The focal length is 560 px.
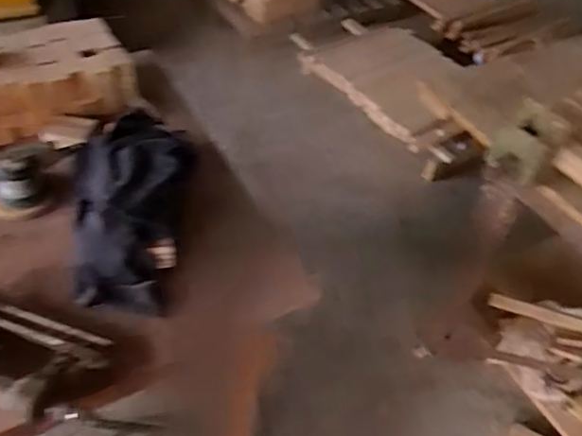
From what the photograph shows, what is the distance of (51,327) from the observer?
2.547 ft

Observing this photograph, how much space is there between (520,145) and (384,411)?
0.843 meters

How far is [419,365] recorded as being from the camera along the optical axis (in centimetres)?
161.5

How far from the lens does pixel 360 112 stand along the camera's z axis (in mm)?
2207

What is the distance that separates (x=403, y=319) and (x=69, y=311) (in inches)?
43.71

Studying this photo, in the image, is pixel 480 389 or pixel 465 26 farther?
pixel 465 26

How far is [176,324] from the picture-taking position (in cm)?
83.3

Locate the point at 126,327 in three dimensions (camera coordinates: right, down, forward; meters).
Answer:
(-0.240, 0.160, 0.824)

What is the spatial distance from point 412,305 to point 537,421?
0.460m

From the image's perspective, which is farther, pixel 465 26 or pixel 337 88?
pixel 465 26

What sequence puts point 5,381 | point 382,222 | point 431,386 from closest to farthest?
point 5,381 < point 431,386 < point 382,222

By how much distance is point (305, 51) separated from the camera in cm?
240.6

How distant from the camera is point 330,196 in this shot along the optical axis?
2.187m

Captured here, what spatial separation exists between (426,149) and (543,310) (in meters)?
0.863

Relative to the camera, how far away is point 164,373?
31.88 inches

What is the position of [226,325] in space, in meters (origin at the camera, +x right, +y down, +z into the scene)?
(-0.095, 0.159, 0.834)

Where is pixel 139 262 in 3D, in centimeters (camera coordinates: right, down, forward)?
(-22.7, 6.7, 84.8)

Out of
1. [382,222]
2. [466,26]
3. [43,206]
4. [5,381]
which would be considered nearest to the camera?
[5,381]

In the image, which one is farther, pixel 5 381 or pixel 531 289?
pixel 531 289

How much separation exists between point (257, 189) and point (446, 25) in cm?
124.2

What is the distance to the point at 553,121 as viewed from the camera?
1030 millimetres

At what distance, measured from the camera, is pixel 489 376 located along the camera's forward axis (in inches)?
63.89

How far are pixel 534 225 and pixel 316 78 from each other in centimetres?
106.8
